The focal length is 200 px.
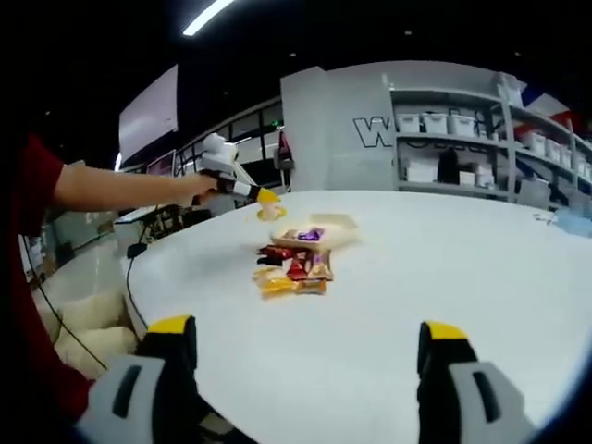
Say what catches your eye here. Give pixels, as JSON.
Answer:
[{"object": "container", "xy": [318, 238]}]

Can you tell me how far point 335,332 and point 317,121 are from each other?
2.655 meters

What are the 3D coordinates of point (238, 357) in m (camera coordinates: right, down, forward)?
(-0.068, 0.133, 0.166)

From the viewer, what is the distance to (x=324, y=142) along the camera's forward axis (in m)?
2.390

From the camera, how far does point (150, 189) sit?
0.277m

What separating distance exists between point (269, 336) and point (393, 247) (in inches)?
11.66

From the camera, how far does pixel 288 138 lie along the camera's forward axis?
2536 mm

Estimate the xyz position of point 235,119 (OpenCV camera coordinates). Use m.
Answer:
(-1.363, -2.276, 3.336)

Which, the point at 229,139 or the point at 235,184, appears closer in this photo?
the point at 235,184

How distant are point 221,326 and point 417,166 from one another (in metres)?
2.309

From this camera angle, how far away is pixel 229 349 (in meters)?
0.177

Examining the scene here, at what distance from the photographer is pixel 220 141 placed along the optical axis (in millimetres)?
325

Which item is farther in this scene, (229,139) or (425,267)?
(229,139)

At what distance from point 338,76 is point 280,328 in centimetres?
302.4

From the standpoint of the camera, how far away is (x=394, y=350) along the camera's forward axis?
0.151 metres

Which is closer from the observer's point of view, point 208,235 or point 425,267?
point 425,267

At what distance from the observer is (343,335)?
0.185 meters

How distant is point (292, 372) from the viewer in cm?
14.8
